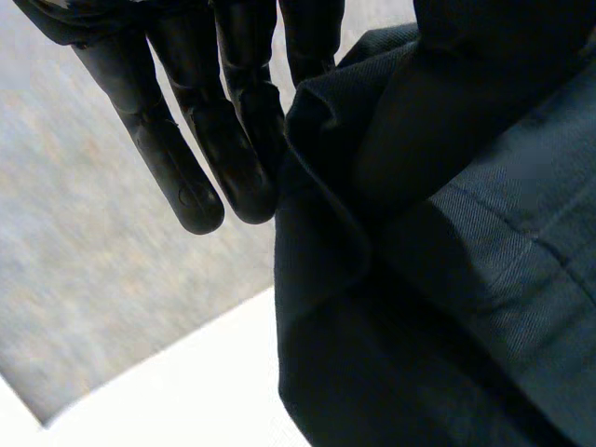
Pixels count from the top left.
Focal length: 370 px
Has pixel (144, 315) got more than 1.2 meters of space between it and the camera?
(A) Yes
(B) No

(B) No

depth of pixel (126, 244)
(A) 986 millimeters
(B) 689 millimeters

(B) 689 millimeters

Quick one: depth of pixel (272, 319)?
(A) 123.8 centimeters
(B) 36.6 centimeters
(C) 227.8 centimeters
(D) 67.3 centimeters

(D) 67.3 centimeters

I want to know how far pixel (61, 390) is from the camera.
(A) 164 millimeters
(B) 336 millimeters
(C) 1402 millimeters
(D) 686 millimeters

(D) 686 millimeters

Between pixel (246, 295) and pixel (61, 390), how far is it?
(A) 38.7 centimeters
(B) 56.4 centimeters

(A) 38.7 centimeters

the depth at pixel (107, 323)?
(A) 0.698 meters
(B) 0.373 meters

(A) 0.698 meters

